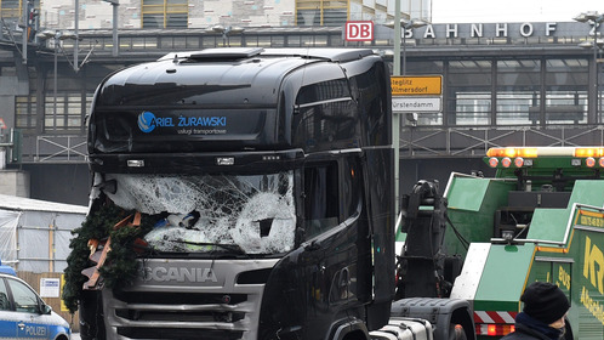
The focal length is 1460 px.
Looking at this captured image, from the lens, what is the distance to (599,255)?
747 inches

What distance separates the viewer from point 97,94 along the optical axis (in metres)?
13.4

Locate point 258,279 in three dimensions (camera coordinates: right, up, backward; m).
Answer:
(-0.37, -0.95, -12.73)

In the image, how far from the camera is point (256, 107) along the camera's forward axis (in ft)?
42.3

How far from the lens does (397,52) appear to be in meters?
33.6

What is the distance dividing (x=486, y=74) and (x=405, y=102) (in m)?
51.6

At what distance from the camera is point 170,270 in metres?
12.9

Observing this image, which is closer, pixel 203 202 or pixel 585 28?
pixel 203 202

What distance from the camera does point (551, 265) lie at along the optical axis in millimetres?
17634

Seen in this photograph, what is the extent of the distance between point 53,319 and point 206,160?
10.0m

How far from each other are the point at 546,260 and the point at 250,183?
5746mm

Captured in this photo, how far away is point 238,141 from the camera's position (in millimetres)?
12888

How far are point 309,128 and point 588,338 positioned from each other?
6758 millimetres

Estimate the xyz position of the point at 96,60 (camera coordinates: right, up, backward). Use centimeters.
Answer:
(-1086, 581, -7705)

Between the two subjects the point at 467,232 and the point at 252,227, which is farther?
the point at 467,232

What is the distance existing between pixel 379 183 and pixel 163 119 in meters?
2.51

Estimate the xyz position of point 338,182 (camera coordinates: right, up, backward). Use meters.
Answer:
(0.34, -0.12, -13.58)

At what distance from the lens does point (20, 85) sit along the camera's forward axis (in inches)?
3097

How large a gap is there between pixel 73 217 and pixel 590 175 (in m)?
32.7

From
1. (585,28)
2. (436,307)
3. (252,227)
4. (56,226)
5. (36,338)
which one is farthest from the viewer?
(585,28)

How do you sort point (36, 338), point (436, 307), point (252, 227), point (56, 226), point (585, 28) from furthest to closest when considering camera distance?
1. point (585, 28)
2. point (56, 226)
3. point (36, 338)
4. point (436, 307)
5. point (252, 227)

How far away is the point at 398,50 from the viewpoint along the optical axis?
34.3m

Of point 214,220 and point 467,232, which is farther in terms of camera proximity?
point 467,232
